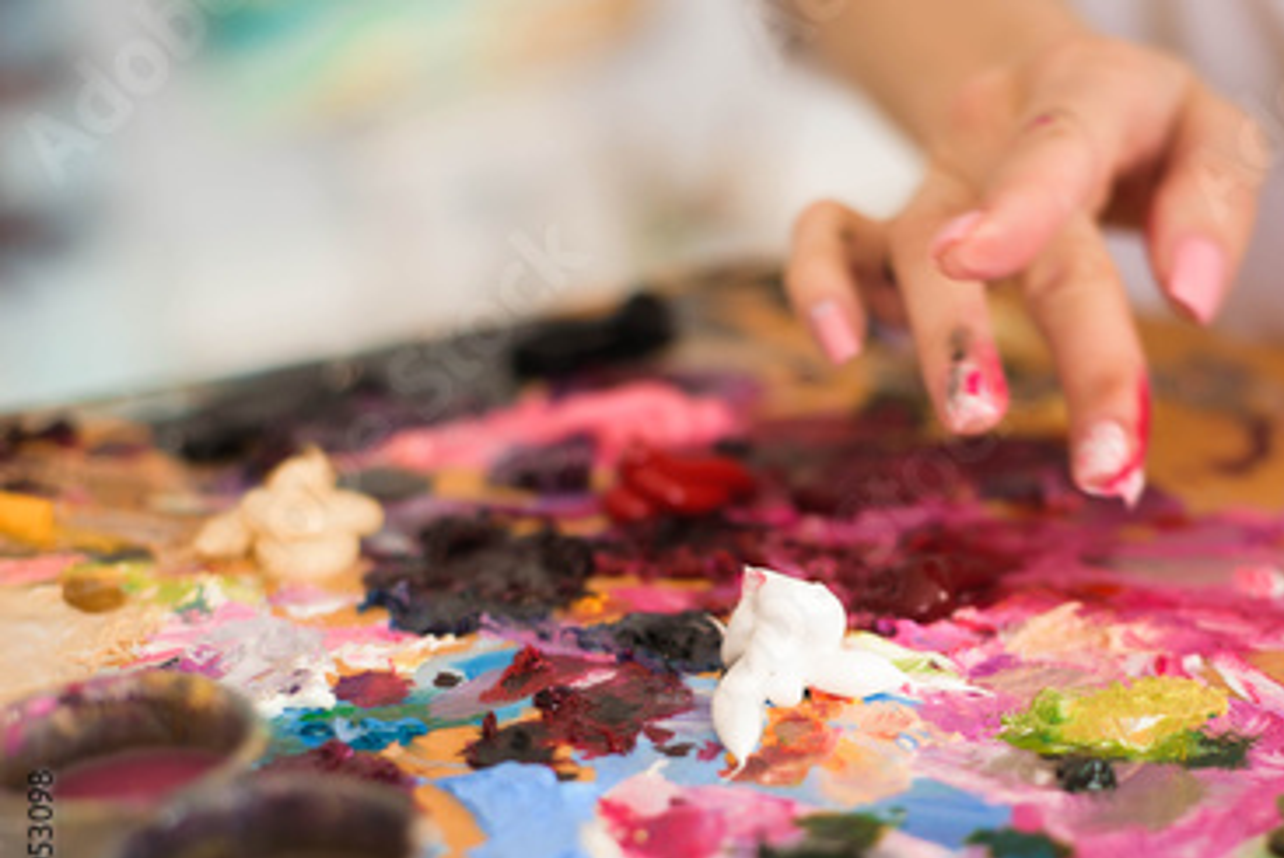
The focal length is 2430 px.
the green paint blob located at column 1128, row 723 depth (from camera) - 38.6 centimeters.
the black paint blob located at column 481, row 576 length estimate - 4.1 centimeters.
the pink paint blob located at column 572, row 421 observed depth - 53.0 centimeters.
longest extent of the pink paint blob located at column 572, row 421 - 7.8 centimeters.
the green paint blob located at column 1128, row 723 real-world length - 3.9 centimeters.
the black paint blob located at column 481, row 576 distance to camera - 44.3 centimeters.
